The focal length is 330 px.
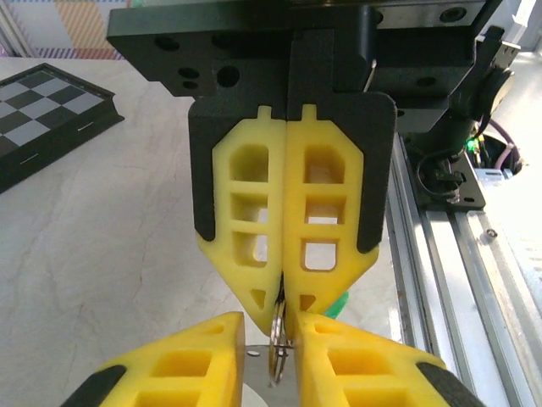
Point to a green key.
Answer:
[339,303]

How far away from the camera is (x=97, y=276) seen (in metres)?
0.314

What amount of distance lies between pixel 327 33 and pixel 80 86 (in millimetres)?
508

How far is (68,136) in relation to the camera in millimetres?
429

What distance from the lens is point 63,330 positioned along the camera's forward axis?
0.921 feet

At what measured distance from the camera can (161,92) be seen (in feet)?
1.765

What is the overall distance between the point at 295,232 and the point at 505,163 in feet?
1.397

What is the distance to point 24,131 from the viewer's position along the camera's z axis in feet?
1.334

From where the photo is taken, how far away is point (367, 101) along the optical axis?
79mm

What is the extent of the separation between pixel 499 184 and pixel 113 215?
1.440 ft

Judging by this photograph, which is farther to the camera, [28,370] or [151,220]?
[151,220]

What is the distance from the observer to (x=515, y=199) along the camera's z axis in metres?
0.363

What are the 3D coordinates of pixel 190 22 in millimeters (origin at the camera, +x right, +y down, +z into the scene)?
(-20, -47, 85)

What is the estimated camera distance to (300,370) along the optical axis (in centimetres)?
7.5

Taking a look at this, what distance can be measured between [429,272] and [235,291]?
0.267m

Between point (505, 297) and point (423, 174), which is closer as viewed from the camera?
point (505, 297)

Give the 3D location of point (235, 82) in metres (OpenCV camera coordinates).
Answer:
(-0.008, -0.033, 0.091)

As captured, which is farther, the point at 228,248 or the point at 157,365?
the point at 228,248
